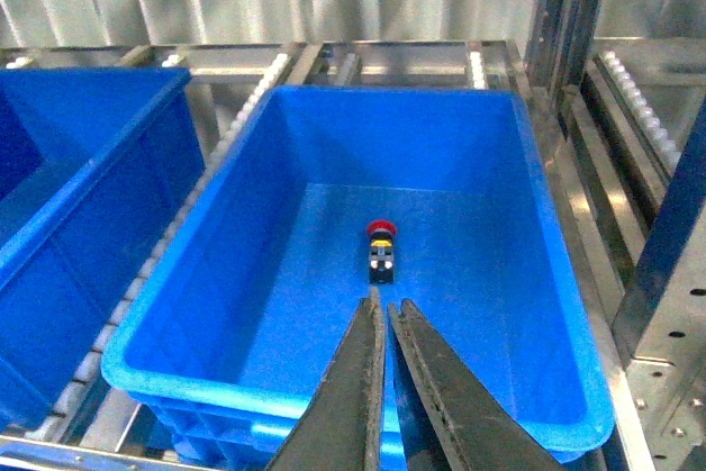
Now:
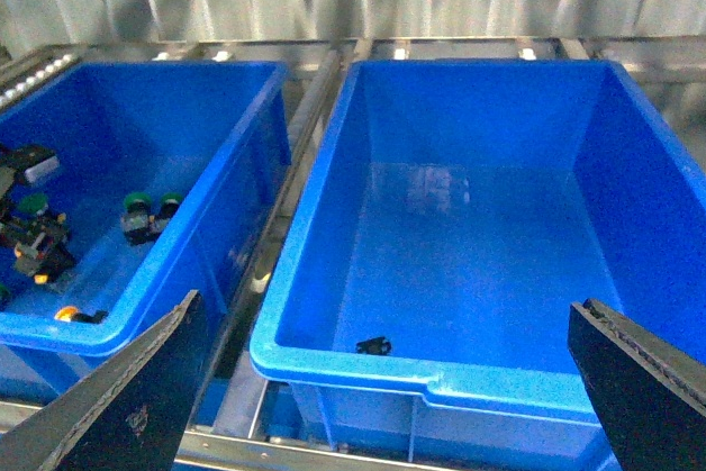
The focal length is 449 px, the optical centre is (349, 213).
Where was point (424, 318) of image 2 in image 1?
hidden
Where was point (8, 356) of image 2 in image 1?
out of view
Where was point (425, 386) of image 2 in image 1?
hidden
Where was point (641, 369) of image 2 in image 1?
on the gripper
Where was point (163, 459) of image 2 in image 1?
on the gripper
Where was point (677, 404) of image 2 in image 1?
on the gripper
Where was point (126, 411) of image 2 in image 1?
on the gripper
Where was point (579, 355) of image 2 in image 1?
on the gripper
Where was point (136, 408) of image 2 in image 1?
on the gripper
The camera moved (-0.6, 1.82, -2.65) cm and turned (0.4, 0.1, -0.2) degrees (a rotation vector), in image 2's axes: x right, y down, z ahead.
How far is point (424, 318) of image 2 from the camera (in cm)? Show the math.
Same point in image 1: hidden, so can't triangulate
Depth by eye ≈ 50.7 cm
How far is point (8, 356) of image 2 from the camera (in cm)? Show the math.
Same point in image 1: out of view, so can't triangulate
Depth by eye ≈ 36.9 cm
